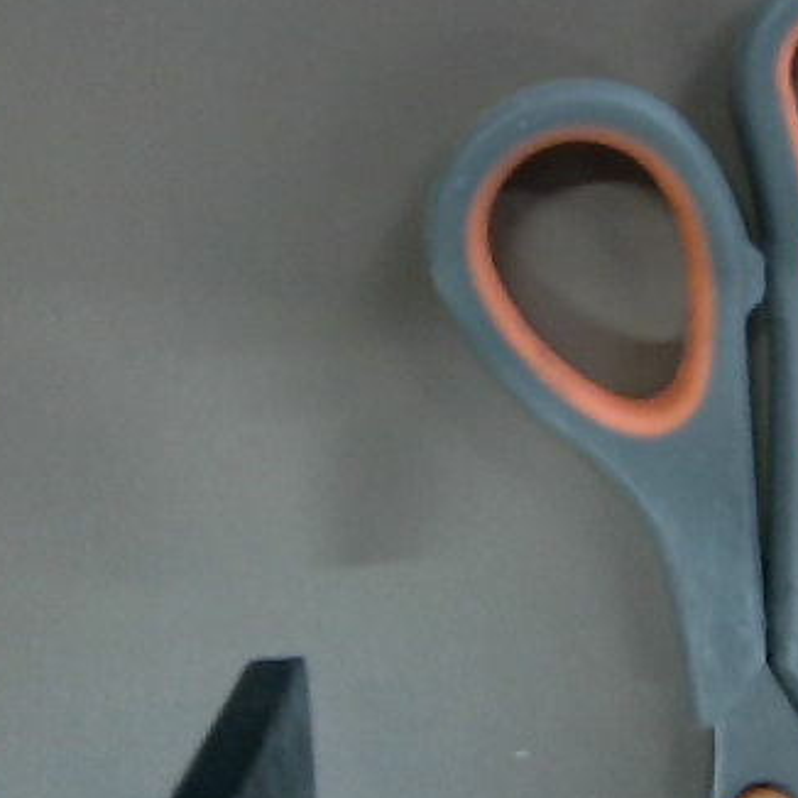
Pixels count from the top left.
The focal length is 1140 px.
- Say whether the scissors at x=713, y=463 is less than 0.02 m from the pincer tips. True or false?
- false
